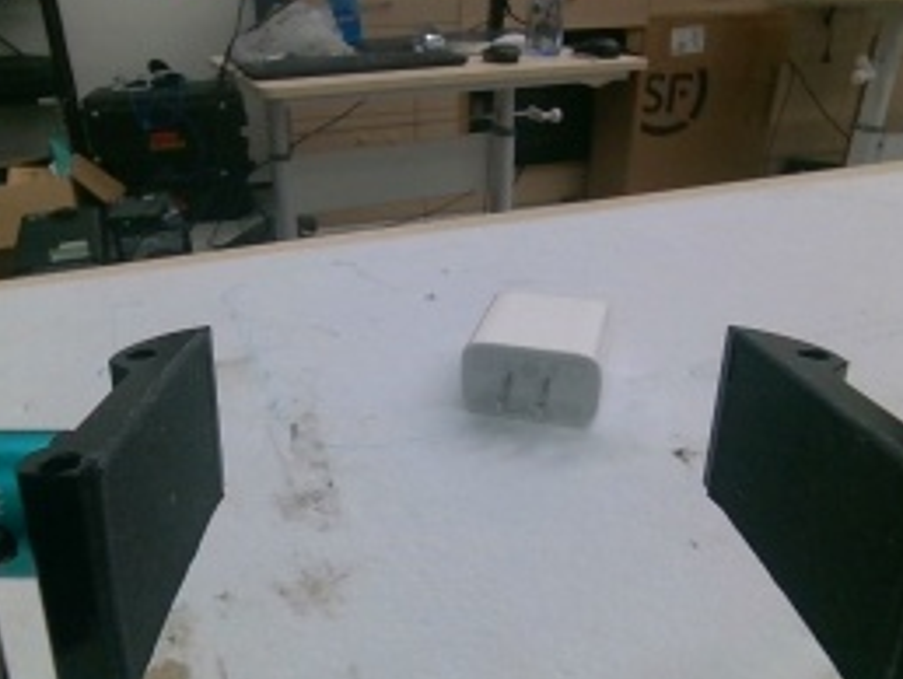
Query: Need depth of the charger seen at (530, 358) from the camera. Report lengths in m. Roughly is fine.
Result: Its depth is about 0.25m.
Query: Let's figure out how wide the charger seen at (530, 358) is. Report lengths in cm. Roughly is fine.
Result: I'd estimate 5cm.
